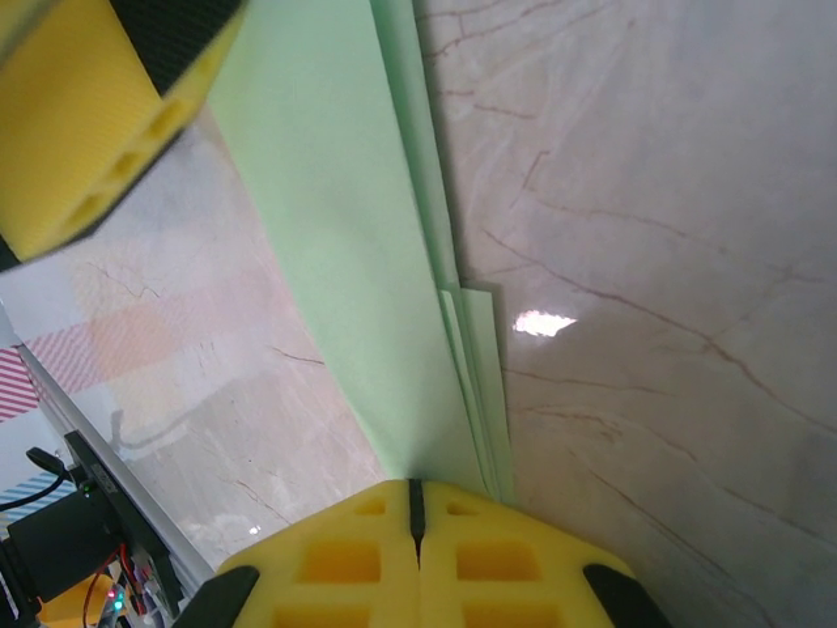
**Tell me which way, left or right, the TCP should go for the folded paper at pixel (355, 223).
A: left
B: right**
A: left

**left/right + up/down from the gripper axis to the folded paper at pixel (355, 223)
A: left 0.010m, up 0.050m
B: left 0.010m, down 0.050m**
A: left 0.010m, up 0.050m

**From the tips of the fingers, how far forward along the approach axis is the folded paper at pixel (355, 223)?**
0.010m.

